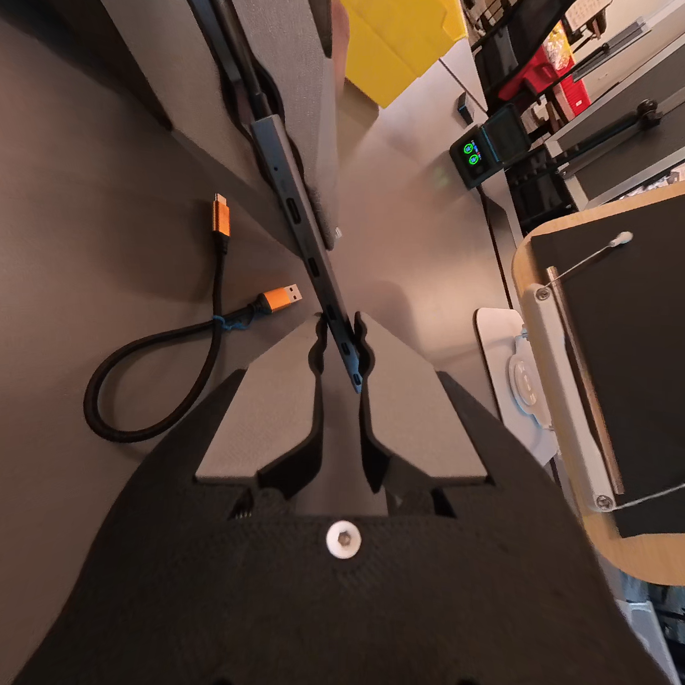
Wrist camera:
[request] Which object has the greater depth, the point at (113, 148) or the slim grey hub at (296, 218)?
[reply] the point at (113, 148)
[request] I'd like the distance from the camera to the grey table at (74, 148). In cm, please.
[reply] 14.6 cm
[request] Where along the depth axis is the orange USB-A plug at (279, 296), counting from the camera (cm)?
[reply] 19.2 cm
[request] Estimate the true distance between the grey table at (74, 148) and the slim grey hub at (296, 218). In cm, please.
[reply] 13.4 cm
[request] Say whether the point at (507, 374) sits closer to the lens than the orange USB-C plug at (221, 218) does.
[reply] nope
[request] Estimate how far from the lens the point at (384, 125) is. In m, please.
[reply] 0.352 m
